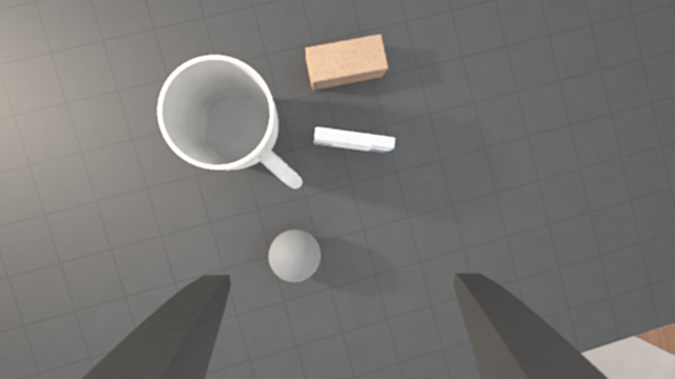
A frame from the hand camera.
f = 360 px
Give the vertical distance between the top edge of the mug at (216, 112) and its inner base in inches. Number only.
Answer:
3
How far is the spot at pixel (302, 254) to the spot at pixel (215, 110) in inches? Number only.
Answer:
6
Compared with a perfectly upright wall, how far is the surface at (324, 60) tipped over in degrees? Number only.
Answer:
90
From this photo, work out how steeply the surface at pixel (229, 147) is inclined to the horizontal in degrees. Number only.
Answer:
0
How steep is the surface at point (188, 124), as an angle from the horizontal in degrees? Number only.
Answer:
86
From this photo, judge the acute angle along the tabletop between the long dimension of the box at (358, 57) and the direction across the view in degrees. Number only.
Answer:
12
